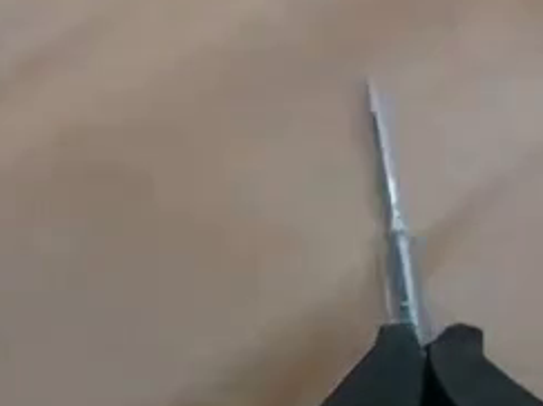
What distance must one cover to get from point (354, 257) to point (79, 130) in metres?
0.04

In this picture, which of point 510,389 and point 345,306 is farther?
point 345,306

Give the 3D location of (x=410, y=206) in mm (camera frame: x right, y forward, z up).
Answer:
(22, 113, -1)

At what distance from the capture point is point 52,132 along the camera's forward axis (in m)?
0.11

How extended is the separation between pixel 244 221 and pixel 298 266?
10mm

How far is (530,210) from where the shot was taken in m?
0.12

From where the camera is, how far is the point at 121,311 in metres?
0.11

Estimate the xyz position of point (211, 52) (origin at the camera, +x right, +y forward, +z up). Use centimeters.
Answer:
(-0.9, 11.2, 2.3)

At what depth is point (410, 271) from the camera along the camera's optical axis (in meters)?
0.11

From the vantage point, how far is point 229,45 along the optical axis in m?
0.11

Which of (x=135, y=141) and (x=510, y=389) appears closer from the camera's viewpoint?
(x=510, y=389)

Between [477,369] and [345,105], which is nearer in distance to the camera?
[477,369]

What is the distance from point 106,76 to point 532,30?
0.07 meters

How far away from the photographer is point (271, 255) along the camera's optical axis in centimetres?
10.9

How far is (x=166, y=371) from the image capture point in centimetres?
10.6

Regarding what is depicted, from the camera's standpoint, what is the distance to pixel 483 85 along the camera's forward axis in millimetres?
116

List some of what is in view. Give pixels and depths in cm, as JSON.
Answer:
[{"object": "thin metal shaft", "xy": [394, 228], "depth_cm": 11.2}]

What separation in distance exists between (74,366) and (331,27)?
6.4cm
